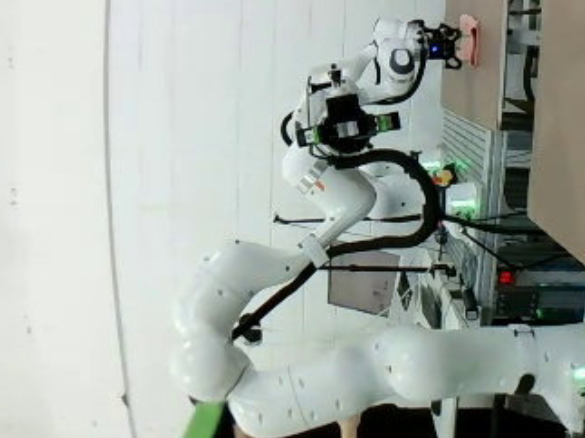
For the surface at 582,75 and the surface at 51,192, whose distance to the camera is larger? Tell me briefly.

The surface at 51,192 is the farther one.

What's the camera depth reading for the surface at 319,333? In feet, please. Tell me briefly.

That's 11.5 feet.

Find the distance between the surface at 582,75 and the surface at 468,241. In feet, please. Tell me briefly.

It's about 4.4 feet.

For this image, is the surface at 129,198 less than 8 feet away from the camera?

no

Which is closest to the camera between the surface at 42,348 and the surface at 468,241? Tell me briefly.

The closer one is the surface at 468,241.

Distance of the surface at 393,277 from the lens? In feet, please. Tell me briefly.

10.5 feet or so.

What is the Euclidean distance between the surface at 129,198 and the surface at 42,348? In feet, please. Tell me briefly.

4.0 feet or so.

